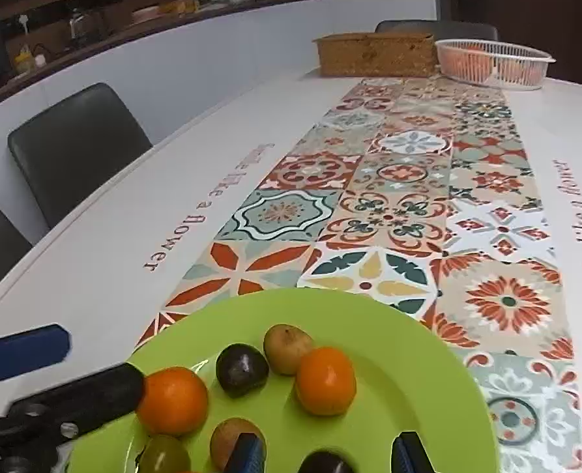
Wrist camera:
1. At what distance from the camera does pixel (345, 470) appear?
14.1 centimetres
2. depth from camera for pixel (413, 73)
80.8 centimetres
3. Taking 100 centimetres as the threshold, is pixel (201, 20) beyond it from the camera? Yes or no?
yes
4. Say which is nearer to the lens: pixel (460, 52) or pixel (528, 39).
pixel (460, 52)
